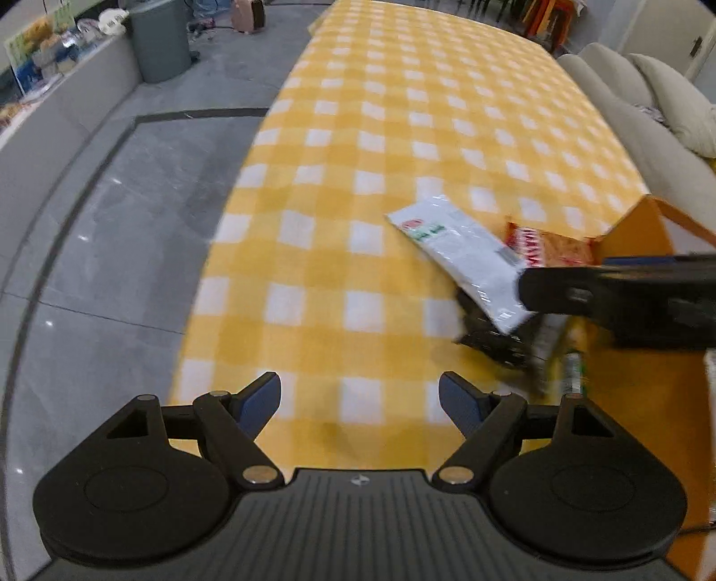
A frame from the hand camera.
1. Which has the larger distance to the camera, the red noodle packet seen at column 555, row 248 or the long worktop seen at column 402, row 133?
The long worktop
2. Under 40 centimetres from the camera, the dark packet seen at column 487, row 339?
Yes
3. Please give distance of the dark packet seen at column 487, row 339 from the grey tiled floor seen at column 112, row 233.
Approximately 89.6 centimetres
